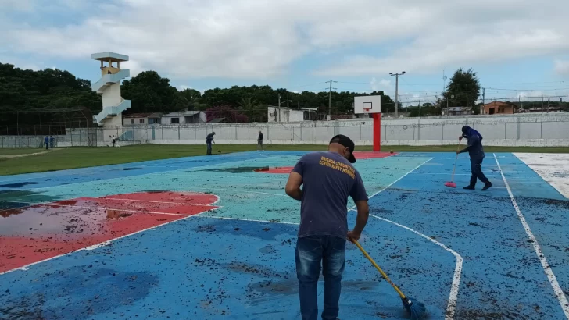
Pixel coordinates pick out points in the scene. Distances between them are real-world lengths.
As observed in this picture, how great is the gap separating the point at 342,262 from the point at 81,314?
2882 mm

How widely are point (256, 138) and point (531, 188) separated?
43264mm

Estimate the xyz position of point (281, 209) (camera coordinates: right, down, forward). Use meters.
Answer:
(-0.07, 1.23, 9.98)

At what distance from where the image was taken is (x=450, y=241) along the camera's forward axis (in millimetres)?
7008

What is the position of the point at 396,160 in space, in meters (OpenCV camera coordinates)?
(6.96, 0.02, 25.11)

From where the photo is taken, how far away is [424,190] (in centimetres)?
1278

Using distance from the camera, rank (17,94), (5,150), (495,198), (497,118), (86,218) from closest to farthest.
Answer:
(86,218) < (495,198) < (497,118) < (5,150) < (17,94)

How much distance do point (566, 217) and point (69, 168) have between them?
72.0 feet

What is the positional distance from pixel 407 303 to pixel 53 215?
29.0 feet

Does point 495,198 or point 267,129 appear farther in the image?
point 267,129

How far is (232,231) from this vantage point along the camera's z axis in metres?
7.88

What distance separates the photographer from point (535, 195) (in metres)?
11.7

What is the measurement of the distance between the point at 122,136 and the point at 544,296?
2312 inches

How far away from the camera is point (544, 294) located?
4758 millimetres

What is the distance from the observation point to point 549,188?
1303cm

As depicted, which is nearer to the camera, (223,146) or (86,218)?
(86,218)

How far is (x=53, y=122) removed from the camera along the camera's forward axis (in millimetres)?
62625

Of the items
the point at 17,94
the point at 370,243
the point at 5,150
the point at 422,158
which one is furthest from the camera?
the point at 17,94

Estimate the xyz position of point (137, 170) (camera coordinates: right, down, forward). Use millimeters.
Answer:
(-7501, 537, 20594)

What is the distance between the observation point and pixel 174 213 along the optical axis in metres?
9.66

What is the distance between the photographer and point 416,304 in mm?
4188

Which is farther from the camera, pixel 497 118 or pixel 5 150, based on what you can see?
pixel 5 150

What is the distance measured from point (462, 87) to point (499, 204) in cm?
6508
